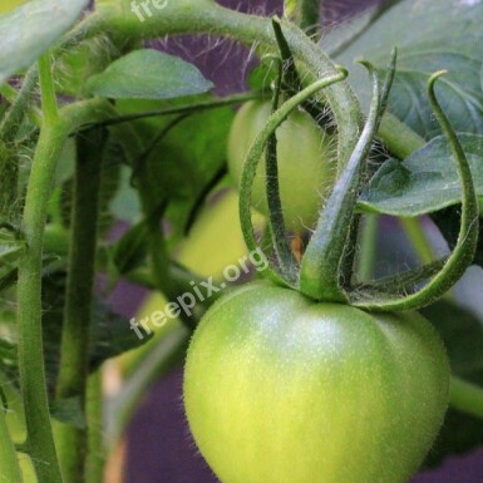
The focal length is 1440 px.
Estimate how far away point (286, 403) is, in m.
0.273
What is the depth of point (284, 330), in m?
0.275
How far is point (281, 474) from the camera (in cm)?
28.0
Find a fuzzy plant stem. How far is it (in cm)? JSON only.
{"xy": [38, 399], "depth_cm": 29.1}
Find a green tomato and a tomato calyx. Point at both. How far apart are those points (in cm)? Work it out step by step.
Green tomato: pixel (313, 399), depth: about 27.2 cm
Tomato calyx: pixel (345, 212), depth: about 27.1 cm
Offset across the image: about 3.6 cm
Depth offset = 27.2 - 27.1 = 0.1 cm
Distance = sqrt(offset across the image^2 + depth offset^2) = sqrt(3.6^2 + 0.1^2) = 3.6 cm
